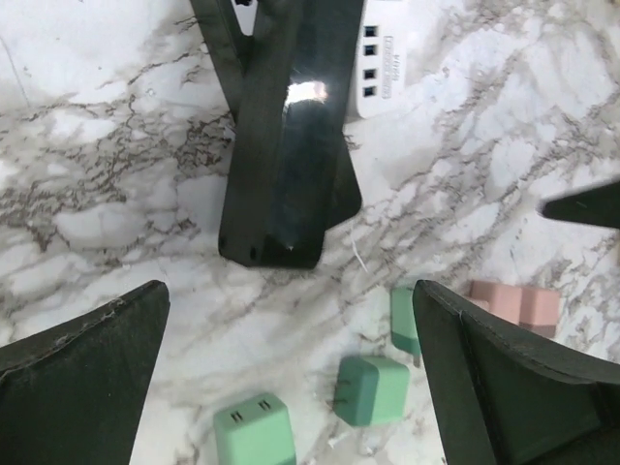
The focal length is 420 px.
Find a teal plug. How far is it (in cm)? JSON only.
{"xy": [253, 426], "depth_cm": 23.6}
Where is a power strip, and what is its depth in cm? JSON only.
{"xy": [379, 75], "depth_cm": 24.1}
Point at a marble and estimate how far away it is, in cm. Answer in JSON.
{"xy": [65, 123], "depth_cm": 19.7}
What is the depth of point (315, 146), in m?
0.178
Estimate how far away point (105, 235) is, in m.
0.210
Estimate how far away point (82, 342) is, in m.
0.091
